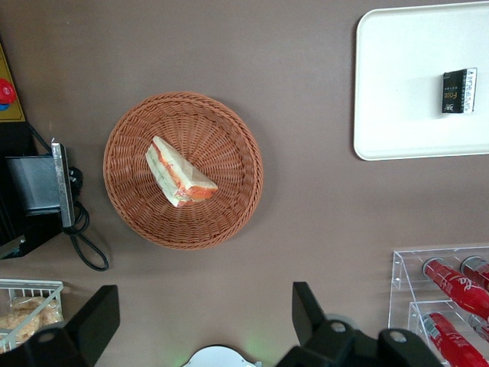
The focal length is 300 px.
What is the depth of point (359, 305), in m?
0.672
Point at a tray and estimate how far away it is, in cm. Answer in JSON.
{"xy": [408, 46], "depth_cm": 53.2}
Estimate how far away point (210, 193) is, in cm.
56.6
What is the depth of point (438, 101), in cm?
55.6
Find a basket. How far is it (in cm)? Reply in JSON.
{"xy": [199, 126], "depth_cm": 55.8}
